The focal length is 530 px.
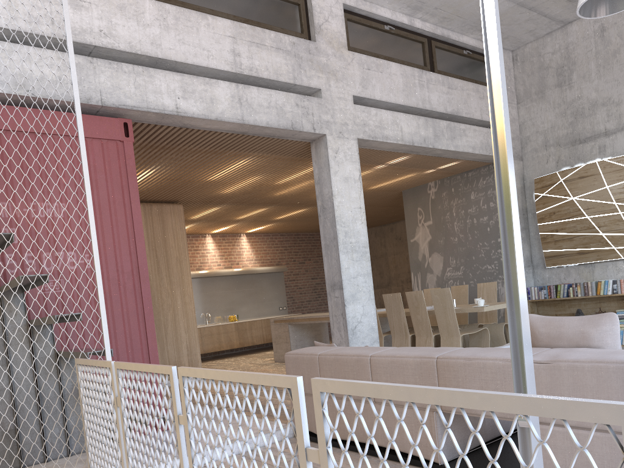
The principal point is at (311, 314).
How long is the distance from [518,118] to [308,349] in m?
6.91

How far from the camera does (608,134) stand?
323 inches

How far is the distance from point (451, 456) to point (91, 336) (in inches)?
133

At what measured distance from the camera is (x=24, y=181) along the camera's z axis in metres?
4.68

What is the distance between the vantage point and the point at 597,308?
859 cm

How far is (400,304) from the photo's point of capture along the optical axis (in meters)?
7.93

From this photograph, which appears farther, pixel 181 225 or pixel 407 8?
pixel 181 225

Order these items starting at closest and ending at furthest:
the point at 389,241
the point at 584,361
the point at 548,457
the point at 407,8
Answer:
the point at 584,361
the point at 548,457
the point at 407,8
the point at 389,241

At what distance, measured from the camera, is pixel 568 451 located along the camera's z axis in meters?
2.81

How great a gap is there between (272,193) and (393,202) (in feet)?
12.3

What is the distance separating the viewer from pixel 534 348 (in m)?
3.21

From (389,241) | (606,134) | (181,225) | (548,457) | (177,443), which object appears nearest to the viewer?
(177,443)

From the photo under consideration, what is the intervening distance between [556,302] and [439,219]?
2.73 m

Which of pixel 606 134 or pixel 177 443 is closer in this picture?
pixel 177 443

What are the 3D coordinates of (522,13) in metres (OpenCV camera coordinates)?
(3.15, -4.50, 7.99)

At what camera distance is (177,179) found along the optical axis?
8.07 meters

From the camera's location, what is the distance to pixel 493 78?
7.43 ft

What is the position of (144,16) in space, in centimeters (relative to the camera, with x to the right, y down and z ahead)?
(-165, -295, 529)

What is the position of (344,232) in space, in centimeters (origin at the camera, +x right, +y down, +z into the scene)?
(41, -104, 676)

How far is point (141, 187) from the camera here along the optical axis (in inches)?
329

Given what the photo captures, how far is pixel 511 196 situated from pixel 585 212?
7036mm

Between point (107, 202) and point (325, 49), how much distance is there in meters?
3.49

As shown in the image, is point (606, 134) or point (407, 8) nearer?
point (407, 8)
